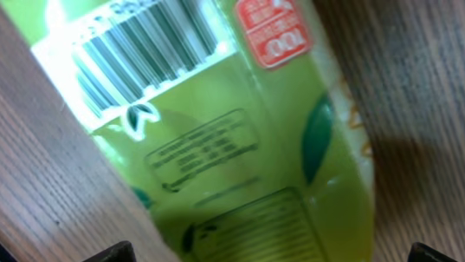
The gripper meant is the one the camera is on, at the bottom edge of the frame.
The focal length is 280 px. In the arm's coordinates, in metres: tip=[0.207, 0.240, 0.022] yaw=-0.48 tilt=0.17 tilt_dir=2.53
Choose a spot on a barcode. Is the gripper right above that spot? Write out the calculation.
Barcode: pixel (155, 46)
Going straight down, the gripper lands at: (268, 258)
Offset right in the image ≈ -0.020 m
Offset up in the image ≈ 0.067 m
Image right, in the arm's axes = (cos(yaw), sin(yaw)) = (cos(-0.48), sin(-0.48)) = (0.887, -0.462)
Image up, in the arm's axes = (-sin(yaw), cos(yaw)) = (0.462, 0.887)
Move = offset right * image right + offset up * image up = -0.020 * (0.887, -0.462) + 0.067 * (0.462, 0.887) = (0.013, 0.069) m
New position = tip + move = (0.207, 0.240) + (0.013, 0.069) = (0.220, 0.309) m
Length of the move = sqrt(0.013^2 + 0.069^2) = 0.070 m
Lined up (within 0.02 m)? 0.070 >= 0.02, so no
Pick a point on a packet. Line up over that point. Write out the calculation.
Packet: pixel (199, 81)
Going straight down, the gripper lands at: (268, 258)
Offset right in the image ≈ -0.013 m
Offset up in the image ≈ 0.060 m
Image right, in the arm's axes = (cos(yaw), sin(yaw)) = (cos(-0.48), sin(-0.48)) = (0.887, -0.462)
Image up, in the arm's axes = (-sin(yaw), cos(yaw)) = (0.462, 0.887)
Move = offset right * image right + offset up * image up = -0.013 * (0.887, -0.462) + 0.060 * (0.462, 0.887) = (0.016, 0.059) m
New position = tip + move = (0.207, 0.240) + (0.016, 0.059) = (0.223, 0.299) m
Length of the move = sqrt(0.016^2 + 0.059^2) = 0.061 m
Lined up already (within 0.02 m)? 0.061 >= 0.02, so no
